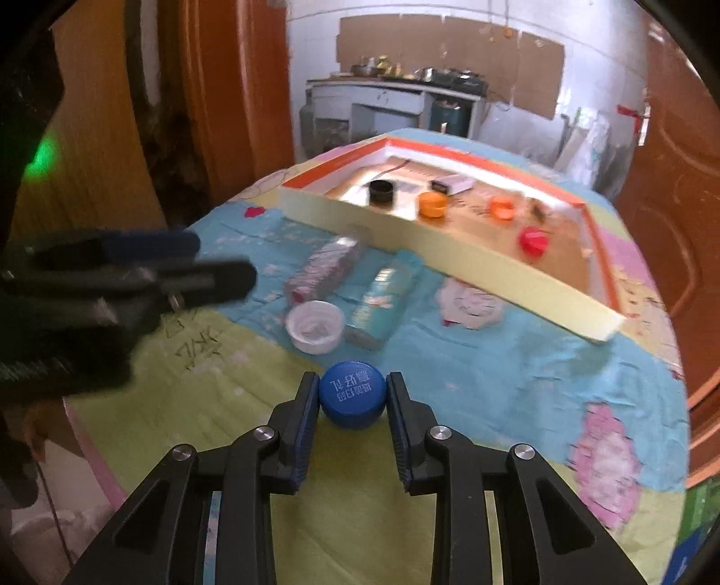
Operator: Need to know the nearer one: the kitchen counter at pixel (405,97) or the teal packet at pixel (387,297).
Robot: teal packet
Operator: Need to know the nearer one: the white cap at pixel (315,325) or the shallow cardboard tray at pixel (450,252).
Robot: white cap
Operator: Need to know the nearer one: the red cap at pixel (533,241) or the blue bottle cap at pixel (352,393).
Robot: blue bottle cap
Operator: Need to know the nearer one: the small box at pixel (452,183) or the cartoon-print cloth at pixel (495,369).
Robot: cartoon-print cloth
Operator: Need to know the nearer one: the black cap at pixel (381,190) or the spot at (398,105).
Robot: black cap at pixel (381,190)
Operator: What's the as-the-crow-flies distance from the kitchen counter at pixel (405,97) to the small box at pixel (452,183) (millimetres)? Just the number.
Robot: 1563
